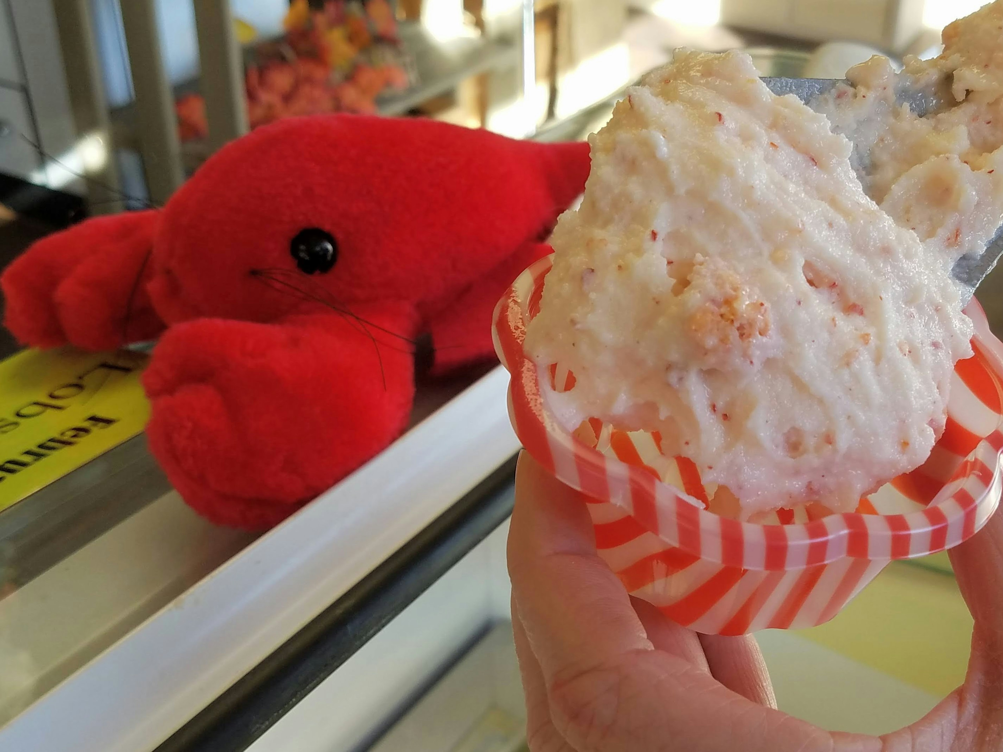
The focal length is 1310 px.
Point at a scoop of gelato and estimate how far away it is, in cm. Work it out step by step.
Position in the image: (746, 295)
Edges: (610, 122), (891, 475)
Apparent size = √((891 − 610)² + (475 − 122)²) = 451 px
Physical size ≈ 6.3 cm
Distance = focal length × physical size ÷ apparent size = 1310 × 6.3 ÷ 451 = 18.3 cm
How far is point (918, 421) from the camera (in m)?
0.19
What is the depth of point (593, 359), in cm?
18.1
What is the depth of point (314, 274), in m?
0.26
